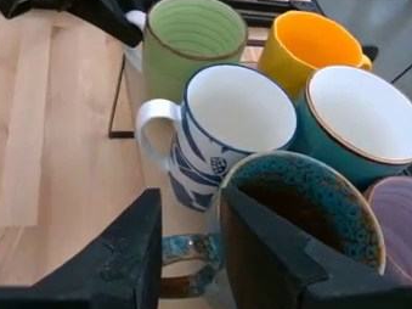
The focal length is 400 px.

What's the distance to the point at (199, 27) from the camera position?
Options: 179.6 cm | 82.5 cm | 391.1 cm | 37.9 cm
37.9 cm
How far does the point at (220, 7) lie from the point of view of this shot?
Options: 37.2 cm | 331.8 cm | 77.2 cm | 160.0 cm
37.2 cm
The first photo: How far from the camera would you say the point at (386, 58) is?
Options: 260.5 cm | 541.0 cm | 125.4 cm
260.5 cm
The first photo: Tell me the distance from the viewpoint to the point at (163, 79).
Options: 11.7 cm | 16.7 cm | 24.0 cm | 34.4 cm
34.4 cm
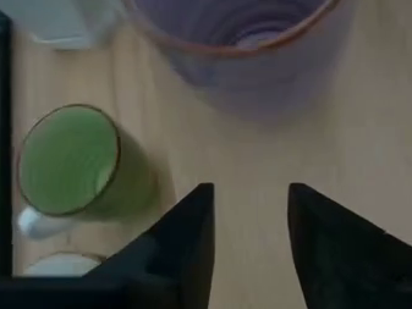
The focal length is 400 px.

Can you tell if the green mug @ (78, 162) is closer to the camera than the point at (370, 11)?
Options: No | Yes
No
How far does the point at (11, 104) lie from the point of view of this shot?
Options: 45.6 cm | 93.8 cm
45.6 cm
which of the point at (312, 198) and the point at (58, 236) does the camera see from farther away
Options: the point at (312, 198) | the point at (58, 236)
the point at (58, 236)
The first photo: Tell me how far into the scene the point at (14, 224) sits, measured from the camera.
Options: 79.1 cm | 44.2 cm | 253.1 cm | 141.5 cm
44.2 cm
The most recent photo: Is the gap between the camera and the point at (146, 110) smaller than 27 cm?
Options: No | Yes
No
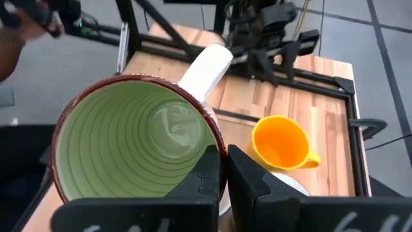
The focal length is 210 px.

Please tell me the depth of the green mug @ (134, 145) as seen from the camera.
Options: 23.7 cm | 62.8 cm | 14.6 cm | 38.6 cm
14.6 cm
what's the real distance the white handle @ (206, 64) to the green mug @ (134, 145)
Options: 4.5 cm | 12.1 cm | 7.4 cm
7.4 cm
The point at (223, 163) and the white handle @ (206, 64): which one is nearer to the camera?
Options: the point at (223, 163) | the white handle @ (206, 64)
the point at (223, 163)
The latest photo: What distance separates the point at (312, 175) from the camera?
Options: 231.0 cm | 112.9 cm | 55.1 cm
55.1 cm
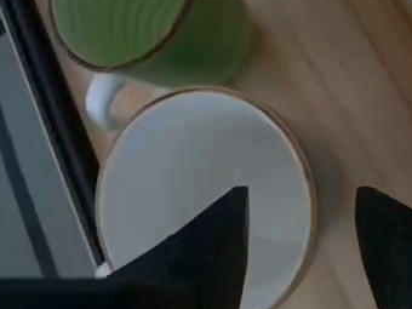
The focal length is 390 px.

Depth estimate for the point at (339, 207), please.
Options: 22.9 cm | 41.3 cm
22.9 cm
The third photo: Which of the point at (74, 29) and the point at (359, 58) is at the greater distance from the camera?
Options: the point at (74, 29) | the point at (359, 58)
the point at (359, 58)
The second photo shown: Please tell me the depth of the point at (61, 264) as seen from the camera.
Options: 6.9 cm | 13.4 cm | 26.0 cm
26.0 cm
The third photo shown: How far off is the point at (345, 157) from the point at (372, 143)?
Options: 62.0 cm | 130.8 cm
130.8 cm
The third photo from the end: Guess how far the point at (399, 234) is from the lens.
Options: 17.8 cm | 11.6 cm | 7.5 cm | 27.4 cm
17.8 cm
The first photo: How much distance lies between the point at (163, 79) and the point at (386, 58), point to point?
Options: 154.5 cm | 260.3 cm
260.3 cm
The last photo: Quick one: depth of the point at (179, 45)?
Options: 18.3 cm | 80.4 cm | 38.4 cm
18.3 cm
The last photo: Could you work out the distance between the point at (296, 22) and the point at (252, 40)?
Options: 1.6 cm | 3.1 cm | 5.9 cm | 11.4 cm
3.1 cm
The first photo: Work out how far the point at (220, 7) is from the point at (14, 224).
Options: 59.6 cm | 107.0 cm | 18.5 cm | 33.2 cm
33.2 cm
